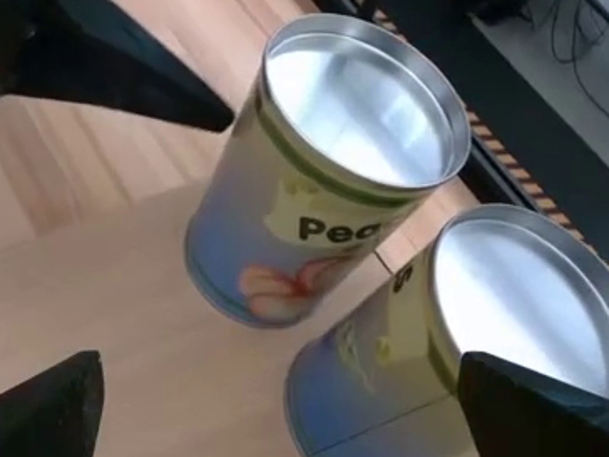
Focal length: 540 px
1. What's the planar correction from the current tool axis to the can at (348, 141)?
Right: 1.9 cm; up: 3.8 cm
2. Measured only along the gripper's pointing direction, how far away from the fingertips is the can at (348, 141)?
~5.6 cm
